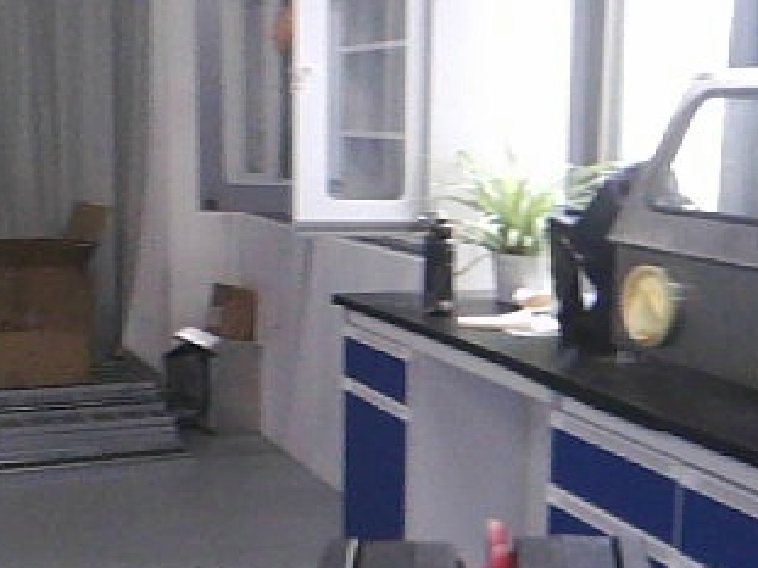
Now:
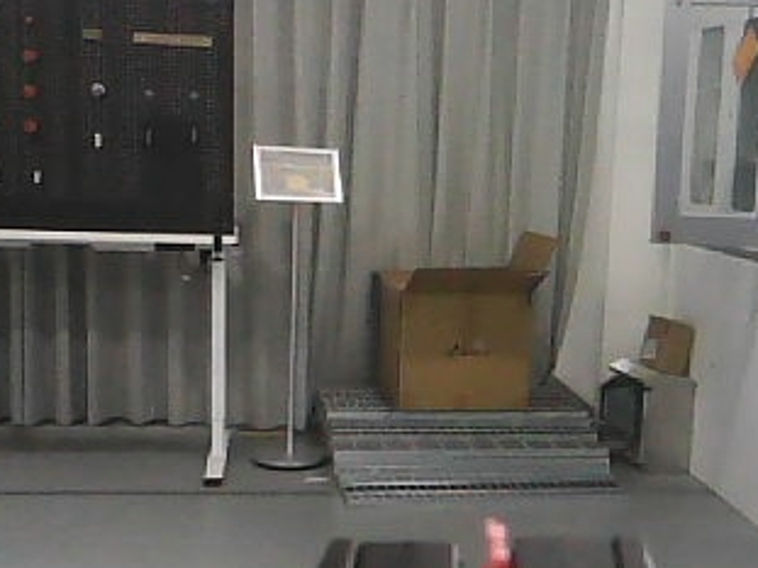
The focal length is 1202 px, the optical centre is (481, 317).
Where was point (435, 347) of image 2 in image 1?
out of view
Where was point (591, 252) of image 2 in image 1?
[151, 222]
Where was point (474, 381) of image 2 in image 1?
[26, 359]
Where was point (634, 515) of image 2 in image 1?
[204, 478]
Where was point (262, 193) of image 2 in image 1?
out of view
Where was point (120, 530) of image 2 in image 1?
out of view
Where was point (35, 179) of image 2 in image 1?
out of view
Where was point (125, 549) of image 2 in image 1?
out of view
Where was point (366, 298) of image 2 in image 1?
out of view
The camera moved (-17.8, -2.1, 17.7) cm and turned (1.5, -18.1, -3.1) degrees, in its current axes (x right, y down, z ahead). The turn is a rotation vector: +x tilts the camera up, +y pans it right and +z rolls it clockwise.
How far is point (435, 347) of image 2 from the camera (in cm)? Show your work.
Same point in image 1: out of view, so can't triangulate
Depth: about 417.7 cm
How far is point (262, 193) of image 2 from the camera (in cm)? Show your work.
Same point in image 1: out of view, so can't triangulate
Depth: about 402.1 cm
